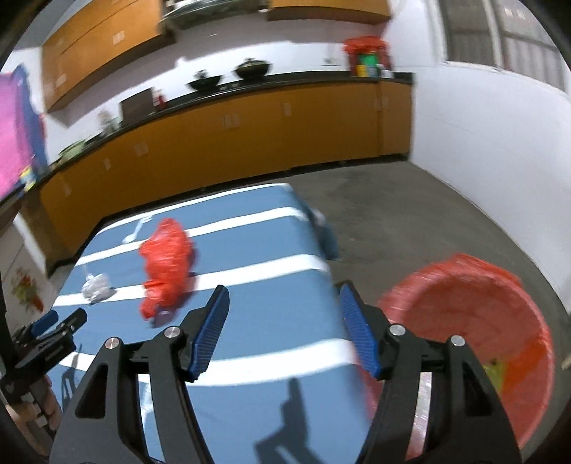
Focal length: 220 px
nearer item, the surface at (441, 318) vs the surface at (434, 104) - The surface at (441, 318).
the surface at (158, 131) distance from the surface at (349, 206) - 1444 mm.
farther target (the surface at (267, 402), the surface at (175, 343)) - The surface at (267, 402).
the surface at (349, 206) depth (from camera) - 1287 mm.
